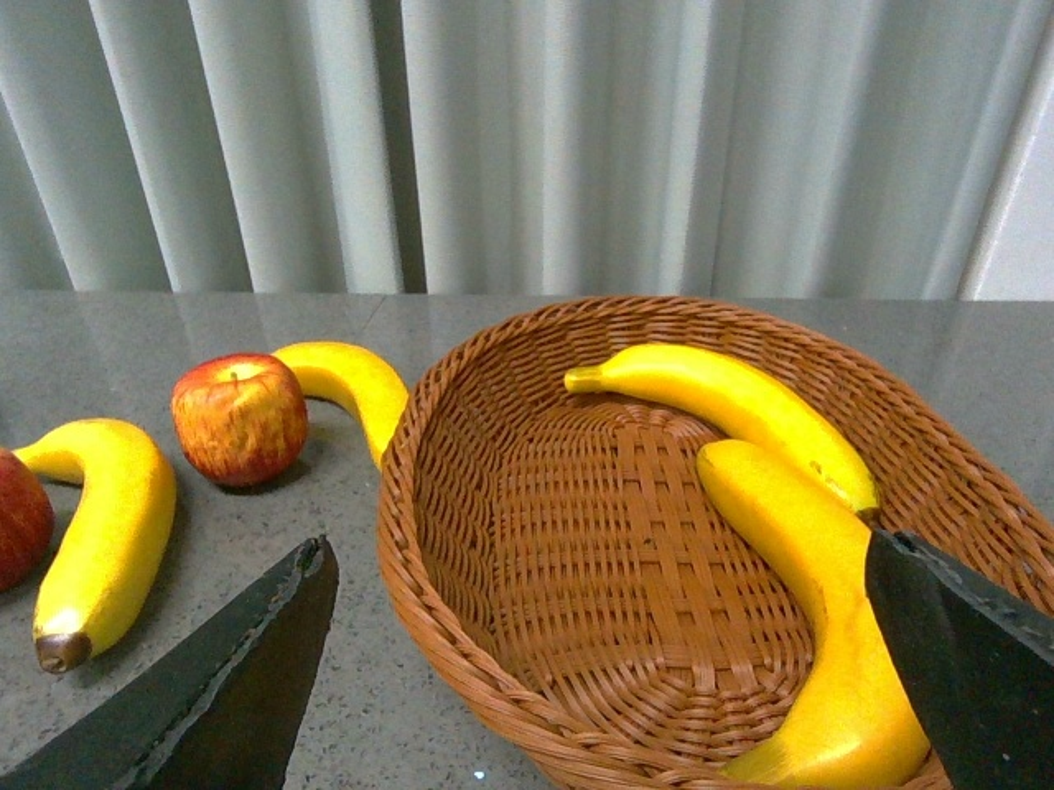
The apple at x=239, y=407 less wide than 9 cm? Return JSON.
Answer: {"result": true}
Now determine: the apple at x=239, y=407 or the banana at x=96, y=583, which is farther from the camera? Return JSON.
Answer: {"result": "apple"}
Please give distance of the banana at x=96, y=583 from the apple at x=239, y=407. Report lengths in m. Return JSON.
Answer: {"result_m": 0.110}
